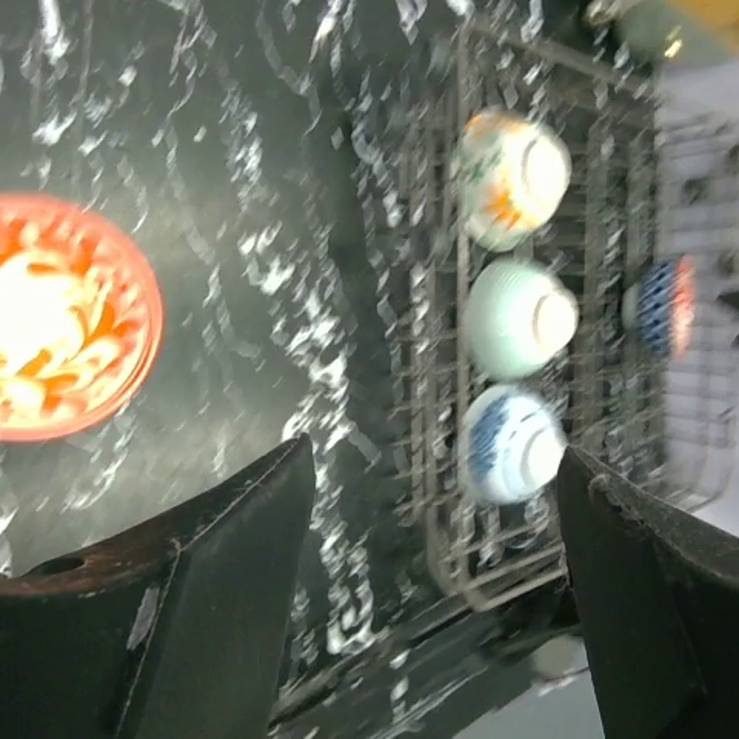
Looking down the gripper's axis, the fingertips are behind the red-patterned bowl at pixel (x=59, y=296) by 16 cm.
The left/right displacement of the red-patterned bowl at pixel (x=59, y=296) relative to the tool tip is 21 cm to the left.
